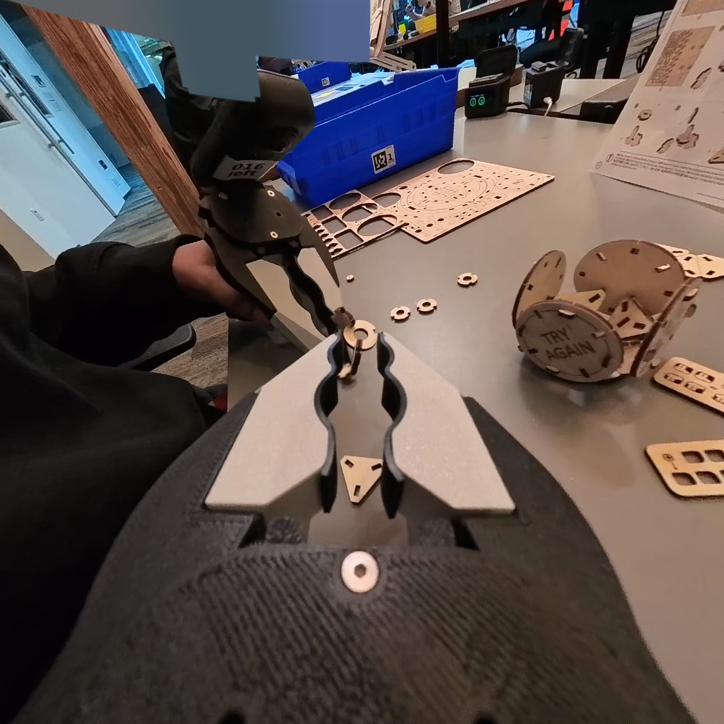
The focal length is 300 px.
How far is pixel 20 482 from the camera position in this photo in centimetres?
13.9

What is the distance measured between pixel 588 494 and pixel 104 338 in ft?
1.34

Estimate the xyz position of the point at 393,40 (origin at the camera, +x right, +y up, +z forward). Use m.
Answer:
(0.365, 3.681, 3.478)

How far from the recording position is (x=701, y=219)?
0.26 m

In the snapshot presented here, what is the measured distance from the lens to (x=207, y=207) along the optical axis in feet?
0.70

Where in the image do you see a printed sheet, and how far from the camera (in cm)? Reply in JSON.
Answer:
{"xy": [666, 117], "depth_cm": 28.9}

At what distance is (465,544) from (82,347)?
15.15 inches

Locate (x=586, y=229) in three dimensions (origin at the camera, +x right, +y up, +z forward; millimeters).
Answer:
(212, 125, 286)

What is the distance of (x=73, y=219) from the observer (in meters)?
3.62

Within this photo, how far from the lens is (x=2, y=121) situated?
3147mm

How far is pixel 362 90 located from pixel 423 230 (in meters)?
0.44

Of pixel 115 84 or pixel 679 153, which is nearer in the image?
pixel 679 153

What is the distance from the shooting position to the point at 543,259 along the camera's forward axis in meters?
0.18

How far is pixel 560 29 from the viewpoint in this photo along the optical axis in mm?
2142

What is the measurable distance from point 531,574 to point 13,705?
0.614 feet

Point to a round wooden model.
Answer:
[600, 309]

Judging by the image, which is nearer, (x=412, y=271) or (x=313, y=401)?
(x=313, y=401)

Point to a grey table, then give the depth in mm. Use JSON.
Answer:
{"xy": [490, 391], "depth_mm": 199}

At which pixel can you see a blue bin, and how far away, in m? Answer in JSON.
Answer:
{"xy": [372, 129], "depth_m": 0.456}

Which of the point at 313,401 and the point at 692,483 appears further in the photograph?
the point at 692,483

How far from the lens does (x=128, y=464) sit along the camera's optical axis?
170mm
